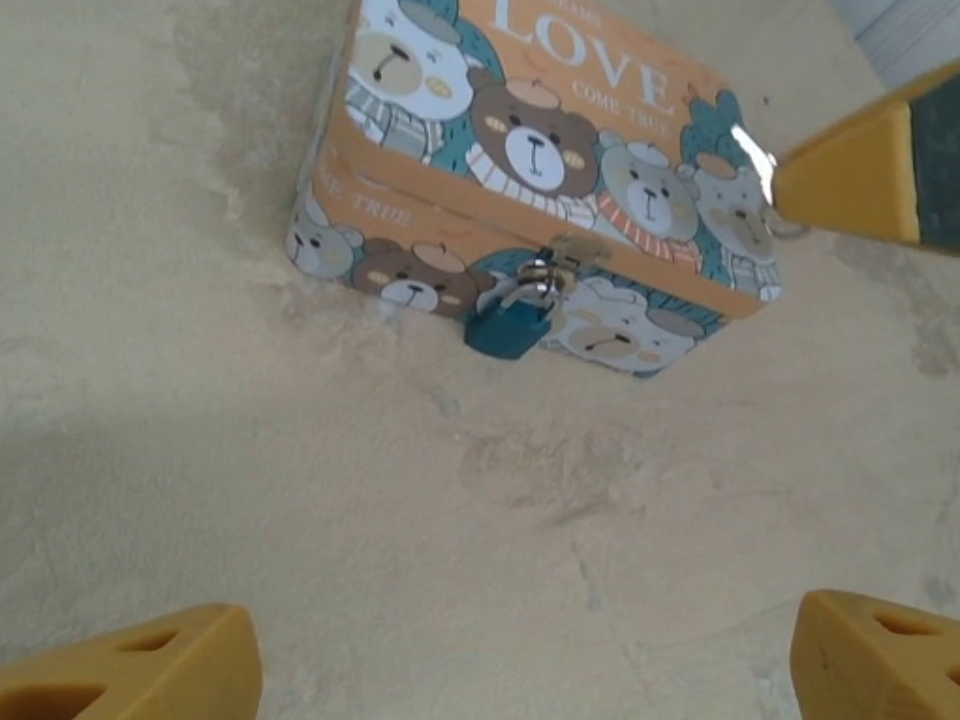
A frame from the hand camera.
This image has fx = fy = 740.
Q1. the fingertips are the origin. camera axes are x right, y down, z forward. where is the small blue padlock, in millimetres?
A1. -3, -49, 180

